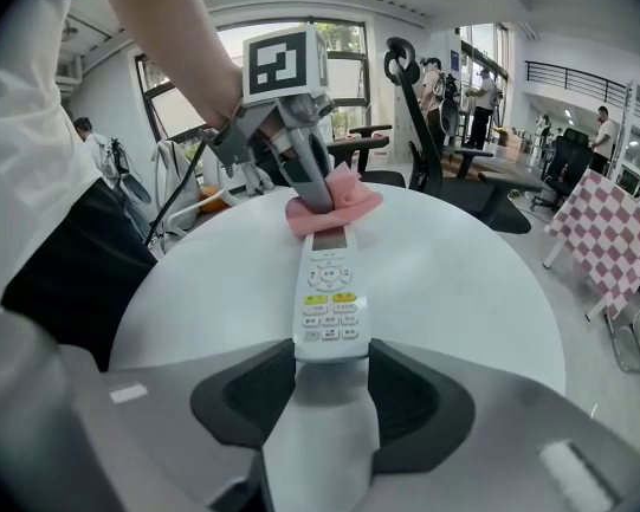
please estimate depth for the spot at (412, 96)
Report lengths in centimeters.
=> From where the picture was taken, the spot at (412, 96) is about 43.1 cm away.
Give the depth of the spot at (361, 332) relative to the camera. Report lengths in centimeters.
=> The distance between the lens and the spot at (361, 332) is 10.4 cm.
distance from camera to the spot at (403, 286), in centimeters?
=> The camera is separated from the spot at (403, 286) by 15.5 cm.
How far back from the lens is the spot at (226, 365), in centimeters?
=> Relative to the camera, the spot at (226, 365) sits at a depth of 6.6 cm.
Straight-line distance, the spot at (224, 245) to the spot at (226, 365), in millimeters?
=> The segment joining the spot at (224, 245) and the spot at (226, 365) has a length of 218 mm.
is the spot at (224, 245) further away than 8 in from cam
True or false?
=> true
